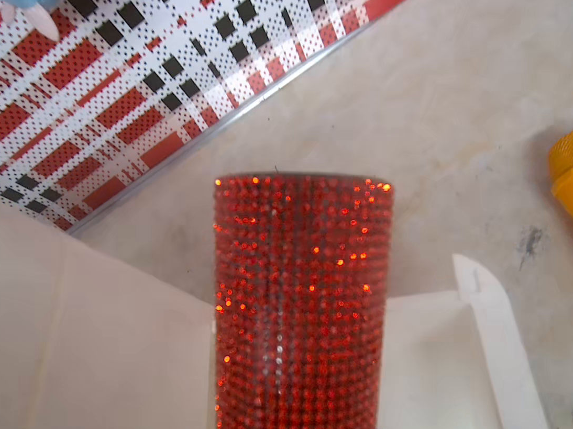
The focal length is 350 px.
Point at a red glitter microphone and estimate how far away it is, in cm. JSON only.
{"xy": [301, 228], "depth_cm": 6.8}
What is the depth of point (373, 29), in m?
0.426
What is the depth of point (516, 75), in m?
0.330
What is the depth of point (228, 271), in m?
0.073
